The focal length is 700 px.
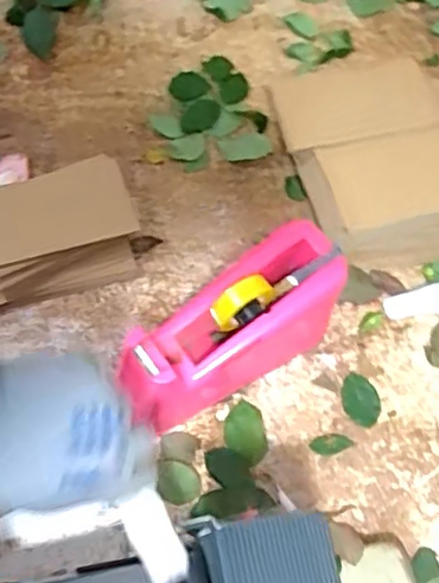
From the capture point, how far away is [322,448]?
589mm

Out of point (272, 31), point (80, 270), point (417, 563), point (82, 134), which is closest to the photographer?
point (417, 563)

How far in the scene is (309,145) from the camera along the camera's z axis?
627 millimetres

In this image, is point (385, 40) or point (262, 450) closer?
point (262, 450)

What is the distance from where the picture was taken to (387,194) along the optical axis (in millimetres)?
613

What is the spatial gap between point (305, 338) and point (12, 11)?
464 mm

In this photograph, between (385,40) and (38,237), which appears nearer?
(38,237)

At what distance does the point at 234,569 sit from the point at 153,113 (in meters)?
0.486

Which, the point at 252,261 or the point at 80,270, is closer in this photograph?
the point at 252,261

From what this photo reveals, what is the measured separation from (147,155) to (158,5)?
202mm

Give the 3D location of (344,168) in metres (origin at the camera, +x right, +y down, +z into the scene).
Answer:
(0.109, -0.107, 0.623)

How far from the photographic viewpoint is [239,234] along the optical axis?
0.671 m

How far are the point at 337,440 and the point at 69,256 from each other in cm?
28.2

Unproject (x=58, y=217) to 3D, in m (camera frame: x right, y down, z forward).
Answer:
(-0.138, -0.063, 0.596)

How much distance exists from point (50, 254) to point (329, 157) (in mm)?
258

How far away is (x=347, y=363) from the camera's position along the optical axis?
627mm

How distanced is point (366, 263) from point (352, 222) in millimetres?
66

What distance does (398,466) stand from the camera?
589 mm

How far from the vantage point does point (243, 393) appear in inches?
23.66

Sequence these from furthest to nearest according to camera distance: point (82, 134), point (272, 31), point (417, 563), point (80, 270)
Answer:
point (272, 31)
point (82, 134)
point (80, 270)
point (417, 563)

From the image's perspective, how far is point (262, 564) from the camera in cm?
39.0

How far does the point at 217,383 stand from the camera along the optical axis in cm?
55.8

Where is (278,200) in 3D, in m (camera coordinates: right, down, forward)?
(0.057, -0.089, 0.694)
